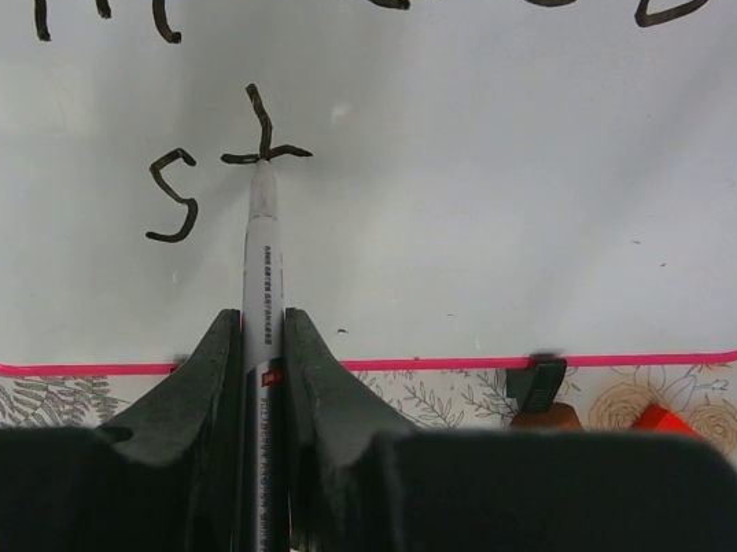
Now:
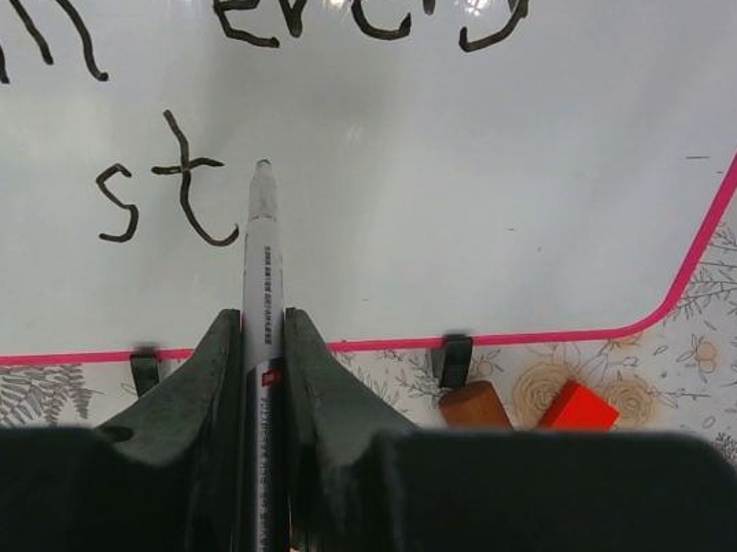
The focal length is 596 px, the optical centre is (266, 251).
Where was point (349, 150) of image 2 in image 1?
[468, 143]
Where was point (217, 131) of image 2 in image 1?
[312, 113]
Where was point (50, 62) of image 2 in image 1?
[106, 15]
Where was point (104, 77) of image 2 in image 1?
[176, 38]
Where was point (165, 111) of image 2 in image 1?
[248, 86]
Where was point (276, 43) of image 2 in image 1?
[405, 3]
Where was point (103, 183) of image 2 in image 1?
[158, 171]
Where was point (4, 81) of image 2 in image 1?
[44, 38]
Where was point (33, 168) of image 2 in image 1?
[72, 149]
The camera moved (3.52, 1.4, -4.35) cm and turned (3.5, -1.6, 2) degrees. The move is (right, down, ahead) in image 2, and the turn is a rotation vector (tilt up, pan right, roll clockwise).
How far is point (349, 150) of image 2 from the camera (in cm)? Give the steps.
Match in image 1: (468, 143)
Lens distortion: small
Corrected for the turn = (468, 143) rotated by (-3.5, 1.6, -2) degrees = (481, 172)
Shift in x = 481 - 349 = 132 px
Pixels from centre = 481 - 266 = 215 px
Depth = (focal length * move right - pixels from centre * move ahead) / shift = (596 * 3.52 - 215 * (-4.35)) / 132 = (2097.92 - (-935.25)) / 132 = 3033.17 / 132 = 23.0 cm
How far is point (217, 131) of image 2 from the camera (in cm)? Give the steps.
Match in image 1: (312, 113)
Lens distortion: small
Corrected for the turn = (312, 113) rotated by (-3.5, 1.6, -2) degrees = (324, 149)
Shift in x = 324 - 217 = 107 px
Pixels from centre = 324 - 266 = 58 px
Depth = (focal length * move right - pixels from centre * move ahead) / shift = (596 * 3.52 - 58 * (-4.35)) / 107 = (2097.92 - (-252.3)) / 107 = 2350.22 / 107 = 22.0 cm
